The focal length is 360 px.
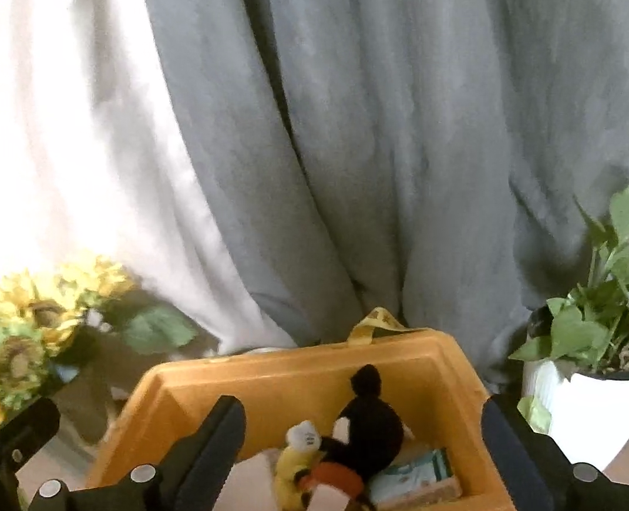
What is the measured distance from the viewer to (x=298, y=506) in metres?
0.230

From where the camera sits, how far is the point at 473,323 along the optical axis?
0.344 metres

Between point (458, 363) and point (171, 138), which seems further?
point (171, 138)

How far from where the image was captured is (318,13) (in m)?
0.274

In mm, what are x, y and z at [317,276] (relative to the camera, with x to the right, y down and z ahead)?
(3, 22, 374)

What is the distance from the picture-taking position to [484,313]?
0.339 metres

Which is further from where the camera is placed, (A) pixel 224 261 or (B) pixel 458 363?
(A) pixel 224 261

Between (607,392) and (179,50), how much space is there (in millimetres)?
497

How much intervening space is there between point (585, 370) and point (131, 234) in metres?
0.444

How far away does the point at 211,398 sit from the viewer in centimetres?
32.2

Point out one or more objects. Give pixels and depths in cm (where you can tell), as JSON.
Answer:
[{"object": "green plant", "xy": [598, 365]}, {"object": "small printed pack", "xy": [413, 474], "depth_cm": 22.4}, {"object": "vase", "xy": [86, 410], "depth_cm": 29.7}]

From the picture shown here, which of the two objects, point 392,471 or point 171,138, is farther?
point 171,138

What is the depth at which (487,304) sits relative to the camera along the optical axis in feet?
1.099

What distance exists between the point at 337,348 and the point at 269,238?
12.8 centimetres

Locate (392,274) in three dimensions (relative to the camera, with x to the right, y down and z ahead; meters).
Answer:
(0.082, 0.019, 0.381)

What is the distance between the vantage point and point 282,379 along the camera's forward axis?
12.34 inches

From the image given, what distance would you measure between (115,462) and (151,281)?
0.219m

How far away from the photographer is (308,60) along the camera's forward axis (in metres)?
0.291
